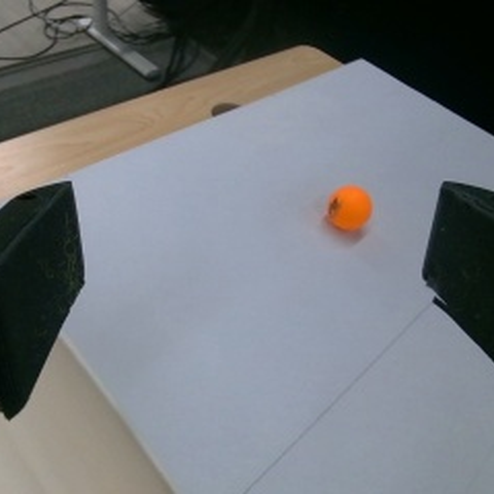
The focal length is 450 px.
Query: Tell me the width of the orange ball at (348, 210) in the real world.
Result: 4.0 cm
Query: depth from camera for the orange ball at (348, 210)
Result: 39.3 cm
